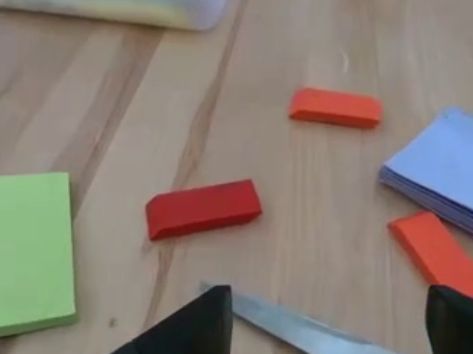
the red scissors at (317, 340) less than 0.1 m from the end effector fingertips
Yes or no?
Yes.
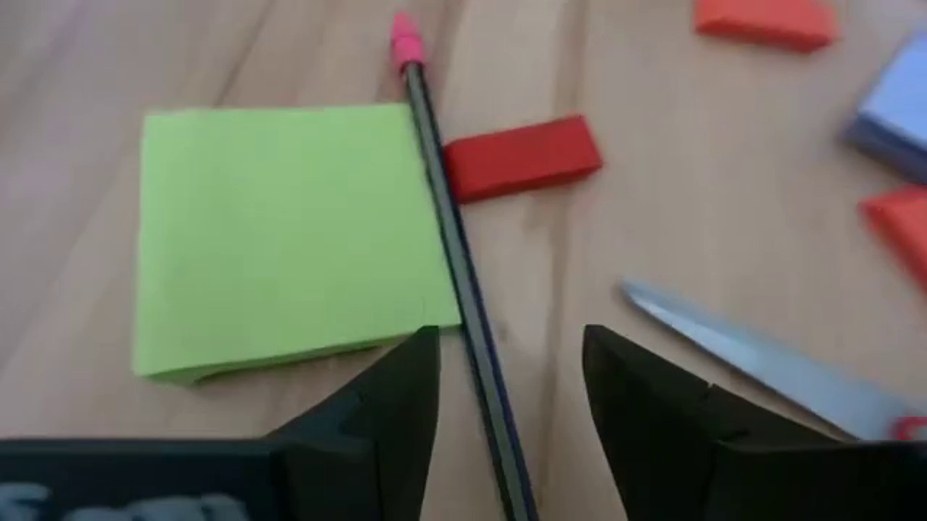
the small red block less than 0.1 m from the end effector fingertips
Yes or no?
Yes.
